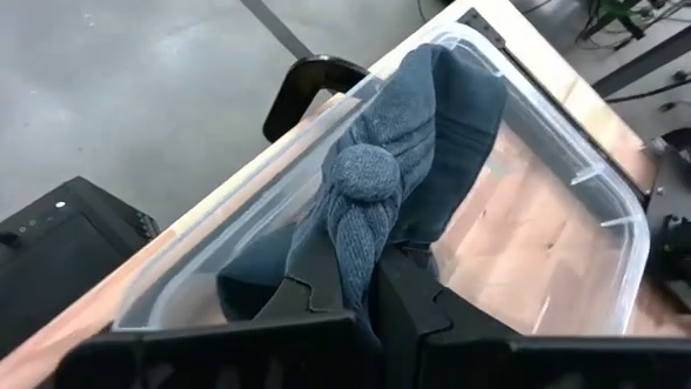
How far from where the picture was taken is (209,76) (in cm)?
123.3

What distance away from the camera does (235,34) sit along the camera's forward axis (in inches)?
52.39

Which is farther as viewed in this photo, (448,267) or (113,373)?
(448,267)

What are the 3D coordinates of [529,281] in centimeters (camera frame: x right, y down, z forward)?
(18.7, 8.8, 38.9)

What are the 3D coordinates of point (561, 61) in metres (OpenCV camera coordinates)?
(0.304, -0.188, 0.536)

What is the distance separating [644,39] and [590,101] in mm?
2408

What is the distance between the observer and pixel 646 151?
1.748 ft

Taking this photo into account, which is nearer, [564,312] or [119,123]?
[564,312]

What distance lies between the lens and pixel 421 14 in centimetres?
177.8

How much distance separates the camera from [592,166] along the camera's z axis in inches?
9.70

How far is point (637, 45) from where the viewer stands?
2.31m

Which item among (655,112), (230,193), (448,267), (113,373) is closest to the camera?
(113,373)

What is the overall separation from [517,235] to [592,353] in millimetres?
397

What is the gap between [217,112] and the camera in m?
1.20

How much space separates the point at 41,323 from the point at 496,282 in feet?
1.81

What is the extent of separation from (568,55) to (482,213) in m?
2.07

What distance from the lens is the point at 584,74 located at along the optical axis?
6.639 ft

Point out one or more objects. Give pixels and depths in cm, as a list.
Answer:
- top button [364, 169]: 9.7 cm
